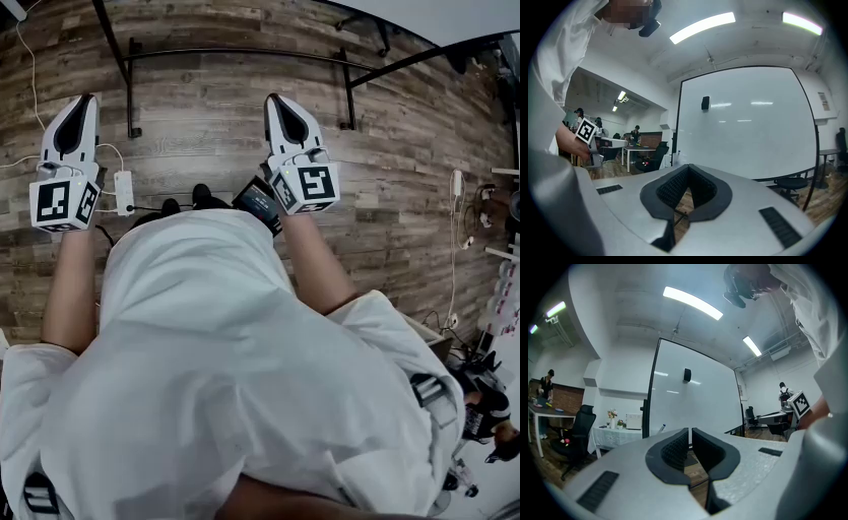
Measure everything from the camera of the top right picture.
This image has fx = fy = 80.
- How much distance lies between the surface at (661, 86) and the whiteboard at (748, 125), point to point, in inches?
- 104 inches
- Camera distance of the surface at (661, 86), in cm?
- 228 centimetres
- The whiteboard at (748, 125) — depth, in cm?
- 43 centimetres
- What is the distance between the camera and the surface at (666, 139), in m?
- 2.47 metres
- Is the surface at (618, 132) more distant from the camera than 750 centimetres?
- no
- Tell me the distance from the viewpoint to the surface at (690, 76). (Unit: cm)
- 222 centimetres
